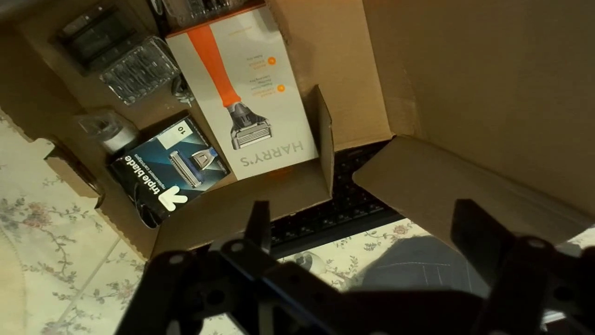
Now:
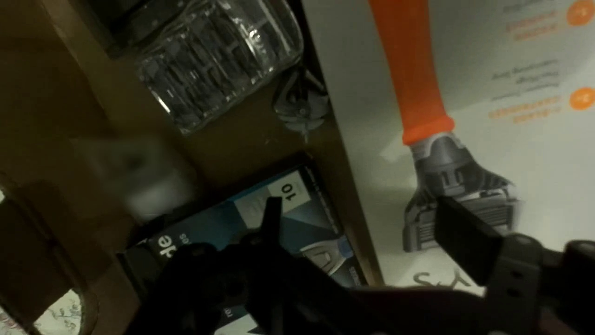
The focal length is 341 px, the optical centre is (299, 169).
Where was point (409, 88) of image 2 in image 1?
[221, 86]
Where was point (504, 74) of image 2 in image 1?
[253, 80]
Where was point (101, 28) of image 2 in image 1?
[76, 62]
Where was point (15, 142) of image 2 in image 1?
[52, 121]
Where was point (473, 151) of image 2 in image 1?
[250, 108]
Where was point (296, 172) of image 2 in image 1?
[183, 121]
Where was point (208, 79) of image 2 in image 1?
[138, 81]
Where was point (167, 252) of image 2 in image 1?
[130, 163]
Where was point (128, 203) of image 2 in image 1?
[103, 143]
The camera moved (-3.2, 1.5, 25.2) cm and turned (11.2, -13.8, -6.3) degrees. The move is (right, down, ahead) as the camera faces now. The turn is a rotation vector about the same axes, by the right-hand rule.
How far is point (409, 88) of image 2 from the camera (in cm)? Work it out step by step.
In image 1: (221, 86)
Lens distortion: small
Without the rotation = (221, 86) rotated by (-11.2, 13.8, 6.3) degrees = (311, 152)
Disparity in x = 311 - 409 = -98 px
Pixels from centre = 311 - 299 = 12 px
Depth = (focal length × move right - pixels from centre × move ahead) / disparity = (341 × (-3.2) - 12 × 25.2) / (-98) = (-1091.2 - 302.4) / (-98) = -1393.6 / (-98) = 14.2 cm
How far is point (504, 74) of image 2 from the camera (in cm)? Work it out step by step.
In image 1: (253, 80)
Lens distortion: small
Without the rotation = (253, 80) rotated by (-11.2, 13.8, 6.3) degrees = (342, 149)
Disparity in x = 342 - 504 = -162 px
Pixels from centre = 342 - 299 = 43 px
Depth = (focal length × move right - pixels from centre × move ahead) / disparity = (341 × (-3.2) - 43 × 25.2) / (-162) = (-1091.2 - 1083.6) / (-162) = -2174.8 / (-162) = 13.4 cm
